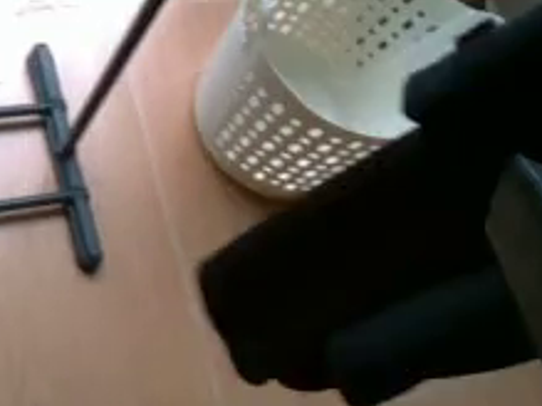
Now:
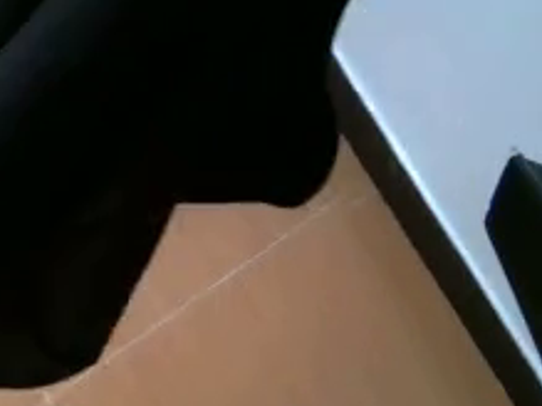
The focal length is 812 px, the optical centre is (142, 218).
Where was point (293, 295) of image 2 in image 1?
out of view
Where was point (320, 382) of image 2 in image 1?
out of view
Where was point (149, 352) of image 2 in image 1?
out of view
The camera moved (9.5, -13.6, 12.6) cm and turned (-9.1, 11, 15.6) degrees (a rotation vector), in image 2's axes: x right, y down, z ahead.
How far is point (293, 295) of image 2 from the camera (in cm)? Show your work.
In image 1: out of view, so can't triangulate
Depth ≈ 146.8 cm
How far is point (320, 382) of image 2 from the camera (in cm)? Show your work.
In image 1: out of view, so can't triangulate
Depth ≈ 143.4 cm
